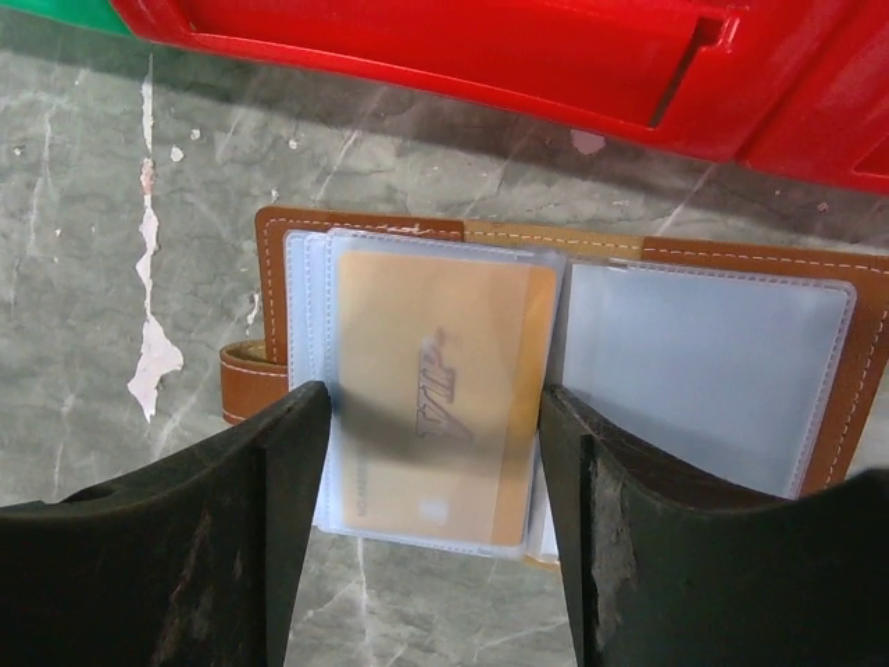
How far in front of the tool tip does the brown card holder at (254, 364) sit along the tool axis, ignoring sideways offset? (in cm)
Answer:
0.9
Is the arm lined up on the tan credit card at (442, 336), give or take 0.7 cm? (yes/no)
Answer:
no
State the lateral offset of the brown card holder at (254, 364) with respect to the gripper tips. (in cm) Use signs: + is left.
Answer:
5.4
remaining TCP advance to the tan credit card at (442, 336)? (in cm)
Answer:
0.5
